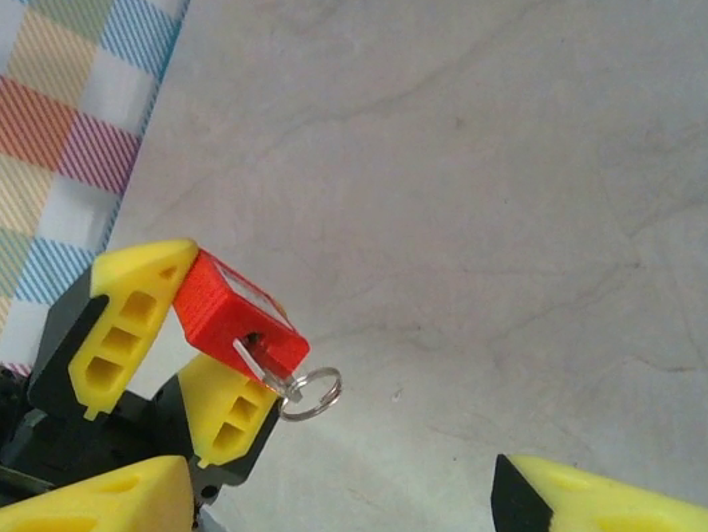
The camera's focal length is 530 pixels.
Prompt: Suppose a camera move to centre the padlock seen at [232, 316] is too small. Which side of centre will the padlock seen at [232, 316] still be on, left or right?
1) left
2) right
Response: 1

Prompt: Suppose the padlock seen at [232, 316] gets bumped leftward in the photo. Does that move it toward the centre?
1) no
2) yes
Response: 1

